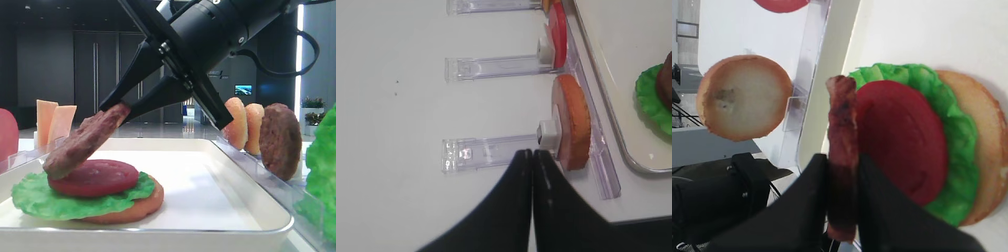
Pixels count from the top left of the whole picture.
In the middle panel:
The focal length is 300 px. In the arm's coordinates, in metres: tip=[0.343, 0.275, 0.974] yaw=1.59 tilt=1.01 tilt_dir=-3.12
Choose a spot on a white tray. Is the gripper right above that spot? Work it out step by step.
White tray: at (609, 28)
Spot straight below the gripper: (531, 247)
Gap right in the image ≈ 0.115 m
Gap up in the image ≈ 0.285 m
Image right, in the arm's axes = (cos(yaw), sin(yaw)) = (cos(1.59), sin(1.59)) = (-0.019, 1.000)
Image up, in the arm's axes = (-sin(yaw), cos(yaw)) = (-1.000, -0.019)
Move = gap right × image right + gap up × image up = 0.115 × (-0.019, 1.000) + 0.285 × (-1.000, -0.019) = (-0.287, 0.110) m
Goal = tip + move = (0.343, 0.275) + (-0.287, 0.110) = (0.056, 0.385) m
Distance to move = √((-0.287)² + 0.110²) = 0.307 m
Lined up (within 0.02 m)? 0.307 ≥ 0.02, so no
